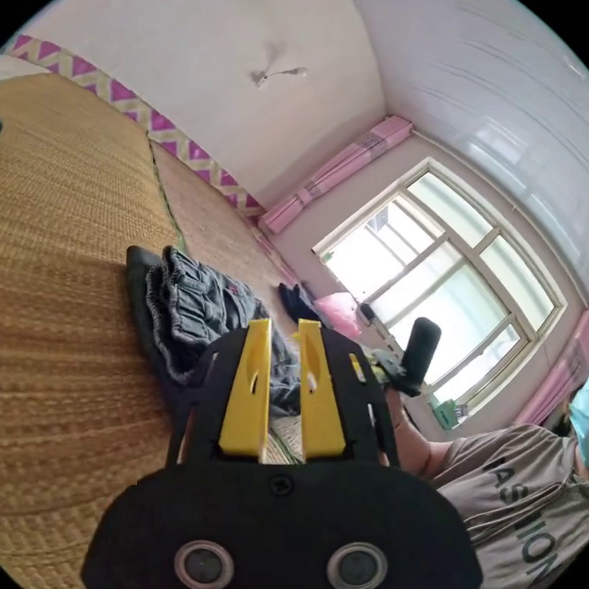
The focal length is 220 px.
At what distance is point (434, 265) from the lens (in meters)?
1.663

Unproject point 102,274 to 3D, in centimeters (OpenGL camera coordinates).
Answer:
(-22.9, 3.0, -19.8)

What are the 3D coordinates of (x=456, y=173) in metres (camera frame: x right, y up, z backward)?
(1.562, 1.211, -1.585)

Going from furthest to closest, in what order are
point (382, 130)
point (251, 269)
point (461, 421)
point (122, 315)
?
point (382, 130) > point (461, 421) > point (251, 269) > point (122, 315)

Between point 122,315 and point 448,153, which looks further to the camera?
point 448,153

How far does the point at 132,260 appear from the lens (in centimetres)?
22.3

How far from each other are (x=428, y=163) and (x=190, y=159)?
220.3 centimetres

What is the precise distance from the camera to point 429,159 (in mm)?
1733

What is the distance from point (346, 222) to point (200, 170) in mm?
1338

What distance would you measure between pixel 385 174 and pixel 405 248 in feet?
2.532

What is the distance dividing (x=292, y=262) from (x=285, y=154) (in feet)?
3.385

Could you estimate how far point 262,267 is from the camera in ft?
3.334

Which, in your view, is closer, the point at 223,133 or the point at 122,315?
the point at 122,315

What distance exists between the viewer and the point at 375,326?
1656mm

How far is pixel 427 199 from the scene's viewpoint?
1793 millimetres

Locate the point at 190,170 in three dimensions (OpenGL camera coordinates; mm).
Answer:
(-731, 901, -1314)

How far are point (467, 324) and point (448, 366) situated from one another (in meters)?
0.388

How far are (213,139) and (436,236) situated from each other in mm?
2007

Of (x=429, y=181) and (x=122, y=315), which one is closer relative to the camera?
(x=122, y=315)

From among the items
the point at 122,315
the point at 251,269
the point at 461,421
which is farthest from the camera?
the point at 461,421

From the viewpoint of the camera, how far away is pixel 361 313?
1.699m

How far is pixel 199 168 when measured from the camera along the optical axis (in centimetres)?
146.0

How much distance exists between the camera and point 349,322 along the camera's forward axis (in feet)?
4.216
